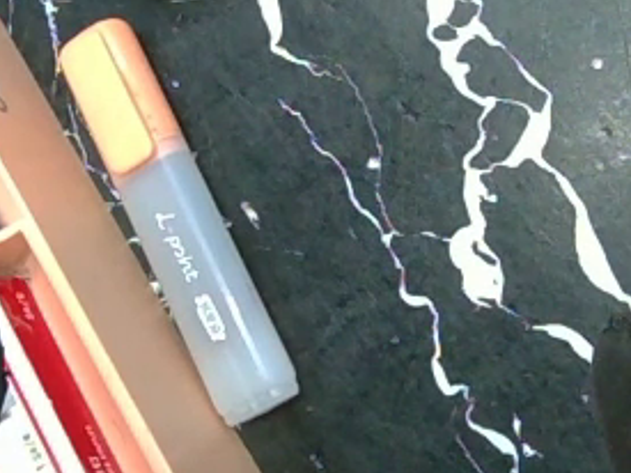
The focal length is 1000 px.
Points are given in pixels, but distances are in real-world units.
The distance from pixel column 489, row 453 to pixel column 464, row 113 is 8.5 centimeters.
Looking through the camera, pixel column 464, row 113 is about 25.2 centimeters away.
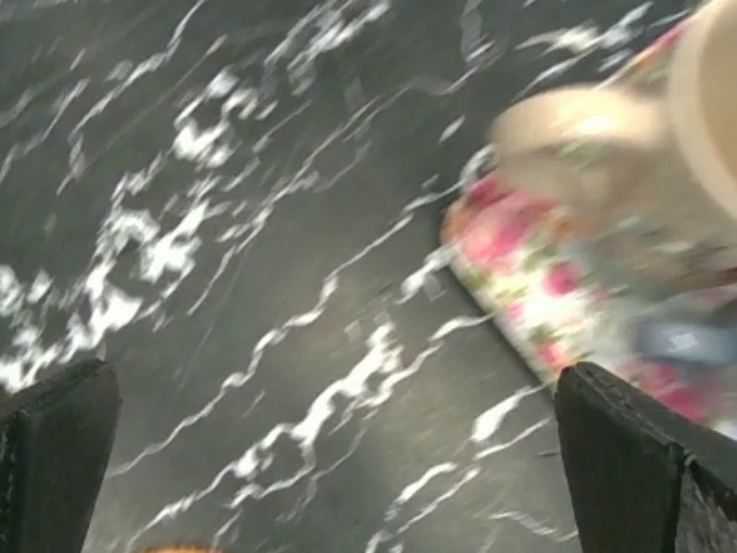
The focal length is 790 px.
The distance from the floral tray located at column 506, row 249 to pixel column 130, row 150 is 17.5 centimeters.
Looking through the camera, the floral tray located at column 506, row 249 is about 36.0 centimeters away.
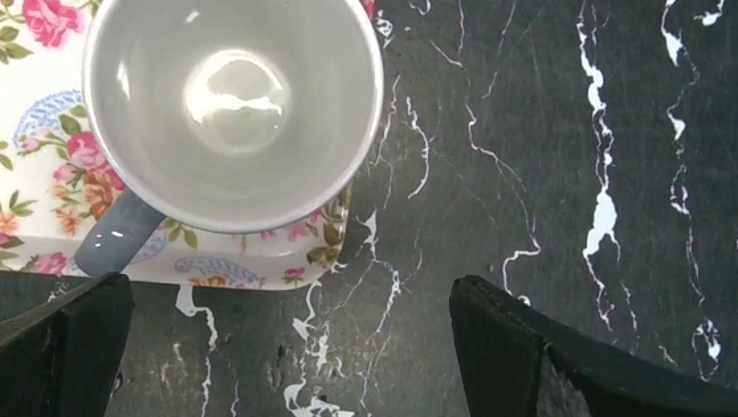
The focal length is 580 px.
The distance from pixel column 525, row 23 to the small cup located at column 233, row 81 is 12.1 centimeters.
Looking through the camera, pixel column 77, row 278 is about 21.1 centimeters away.
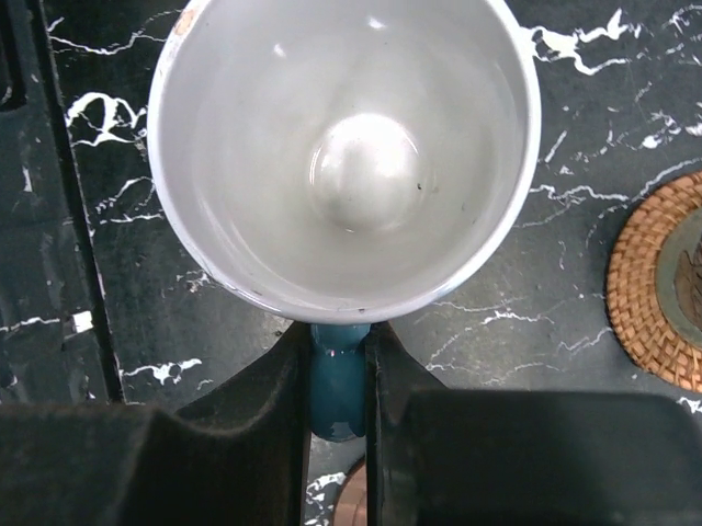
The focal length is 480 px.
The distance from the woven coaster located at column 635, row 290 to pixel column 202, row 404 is 21.3 centimeters.
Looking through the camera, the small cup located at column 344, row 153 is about 14.0 centimeters away.
